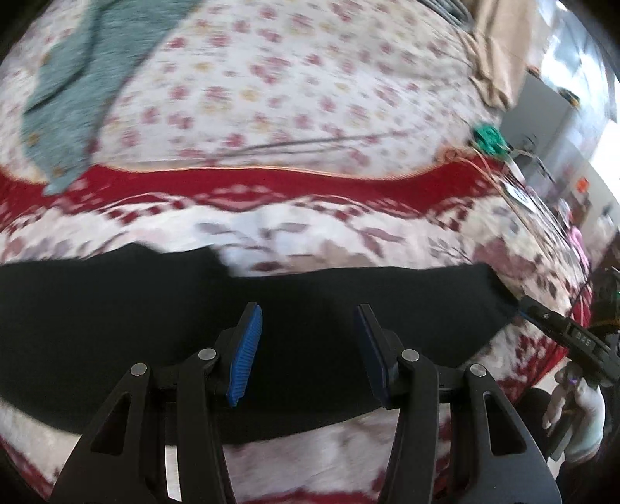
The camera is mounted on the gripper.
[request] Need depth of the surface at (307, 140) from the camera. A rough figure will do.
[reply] 15 inches
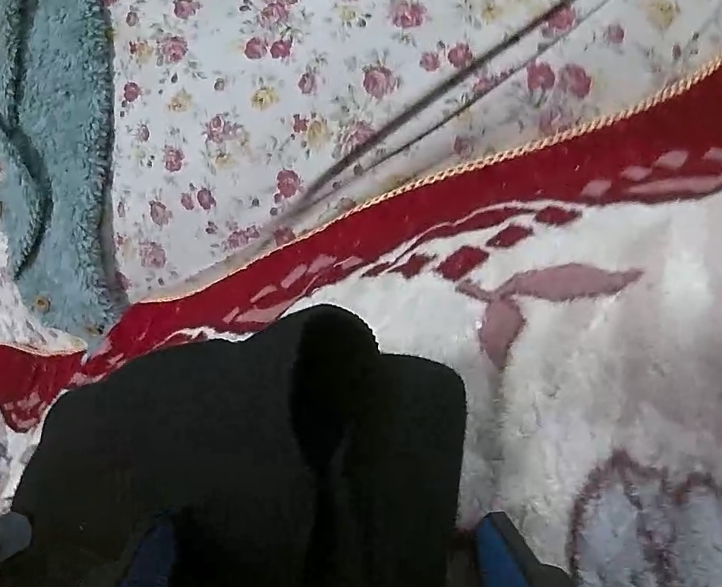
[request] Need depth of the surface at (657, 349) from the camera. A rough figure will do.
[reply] 5 inches
